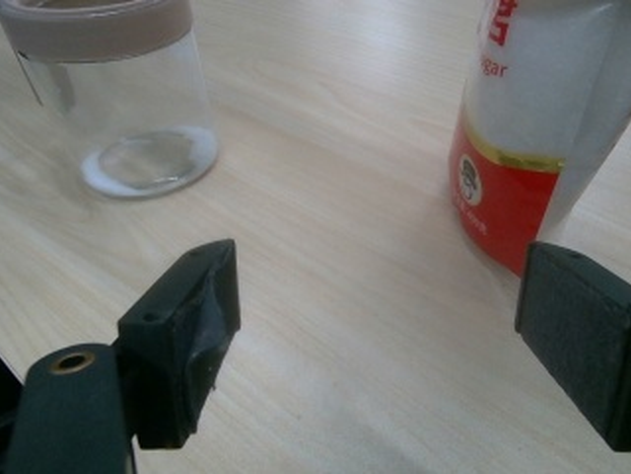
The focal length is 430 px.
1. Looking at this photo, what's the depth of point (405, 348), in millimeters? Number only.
166
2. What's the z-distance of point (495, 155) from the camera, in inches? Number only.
6.2
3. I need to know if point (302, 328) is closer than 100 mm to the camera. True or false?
False.
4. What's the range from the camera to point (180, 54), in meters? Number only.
0.205
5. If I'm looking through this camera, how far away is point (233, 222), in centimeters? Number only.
22.3
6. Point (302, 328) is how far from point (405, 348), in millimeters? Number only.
42
